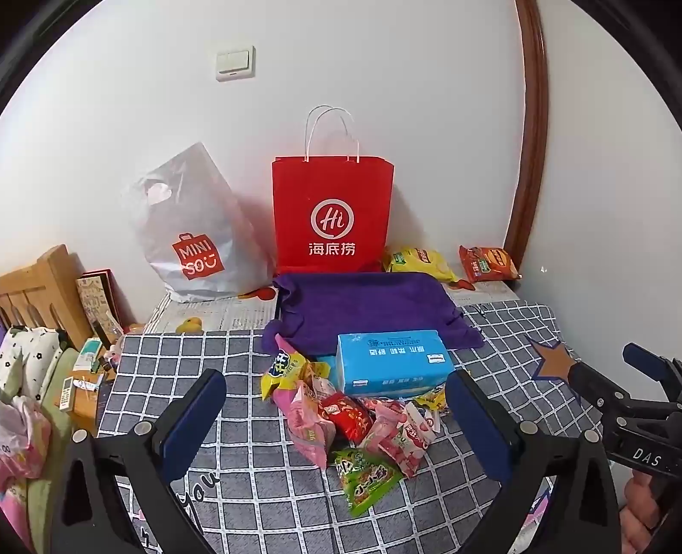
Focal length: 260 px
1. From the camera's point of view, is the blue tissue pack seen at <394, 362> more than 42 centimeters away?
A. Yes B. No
B
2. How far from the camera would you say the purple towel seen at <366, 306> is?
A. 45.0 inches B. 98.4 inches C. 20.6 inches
C
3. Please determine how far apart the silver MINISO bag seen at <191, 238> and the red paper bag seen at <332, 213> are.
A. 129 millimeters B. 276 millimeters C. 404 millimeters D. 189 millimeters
B
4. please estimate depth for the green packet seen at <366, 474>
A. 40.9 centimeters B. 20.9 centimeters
B
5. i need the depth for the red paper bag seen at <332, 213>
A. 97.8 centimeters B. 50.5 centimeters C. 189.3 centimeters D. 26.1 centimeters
B
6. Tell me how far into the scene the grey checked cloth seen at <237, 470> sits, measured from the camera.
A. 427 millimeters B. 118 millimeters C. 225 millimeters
C
